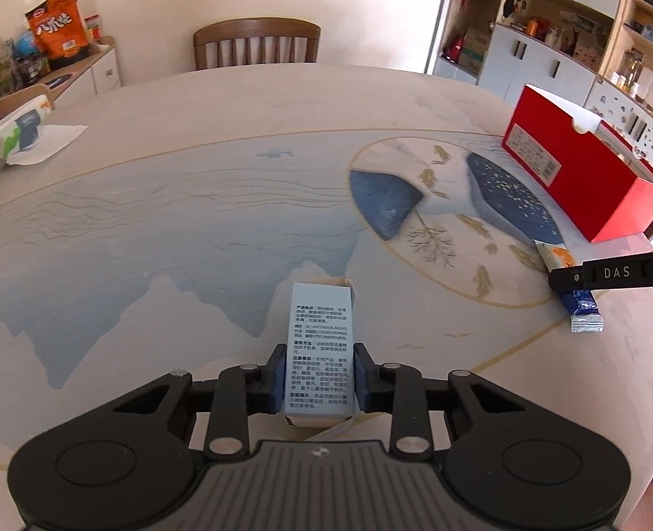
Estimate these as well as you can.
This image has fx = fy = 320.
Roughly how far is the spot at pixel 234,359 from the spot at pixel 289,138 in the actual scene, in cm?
approximately 24.3 cm
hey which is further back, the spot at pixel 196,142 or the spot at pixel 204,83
the spot at pixel 204,83
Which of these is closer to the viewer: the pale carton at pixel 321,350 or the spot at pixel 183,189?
the pale carton at pixel 321,350
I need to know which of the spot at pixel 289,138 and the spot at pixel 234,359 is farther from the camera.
the spot at pixel 289,138
